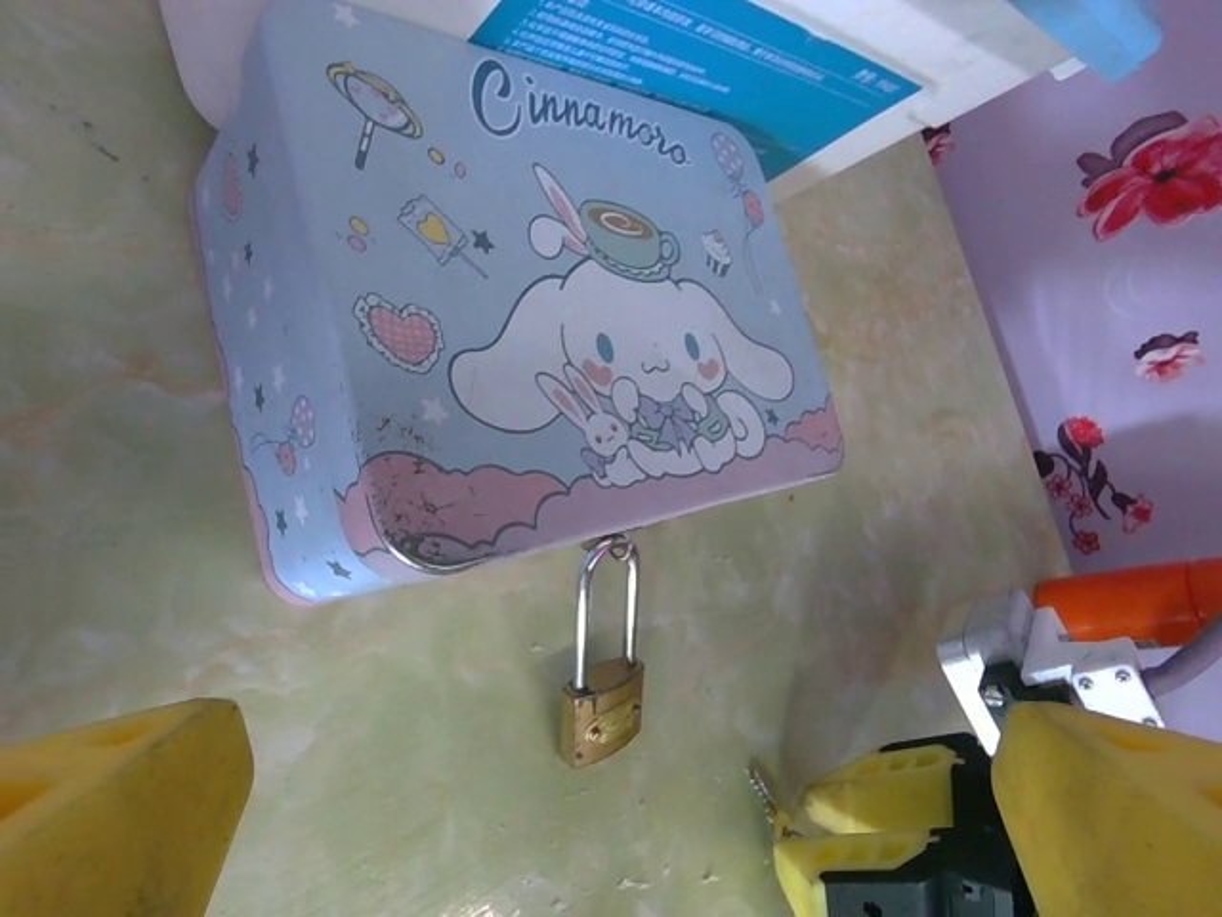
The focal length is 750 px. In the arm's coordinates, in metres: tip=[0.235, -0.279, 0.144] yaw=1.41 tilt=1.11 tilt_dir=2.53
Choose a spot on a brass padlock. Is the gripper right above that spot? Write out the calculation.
Brass padlock: pixel (600, 717)
Spot straight below the gripper: (272, 735)
Offset right in the picture ≈ 0.090 m
Offset up in the picture ≈ 0.011 m
Picture right, in the arm's axes = (cos(yaw), sin(yaw)) = (cos(1.41), sin(1.41)) = (0.160, 0.987)
Picture up, in the arm's axes = (-sin(yaw), cos(yaw)) = (-0.987, 0.160)
Move = offset right * picture right + offset up * picture up = 0.090 * (0.160, 0.987) + 0.011 * (-0.987, 0.160) = (0.004, 0.091) m
Target = tip + move = (0.235, -0.279) + (0.004, 0.091) = (0.239, -0.188) m
Length of the move = sqrt(0.004^2 + 0.091^2) = 0.091 m
Lined up (within 0.02 m)? 0.091 >= 0.02, so no
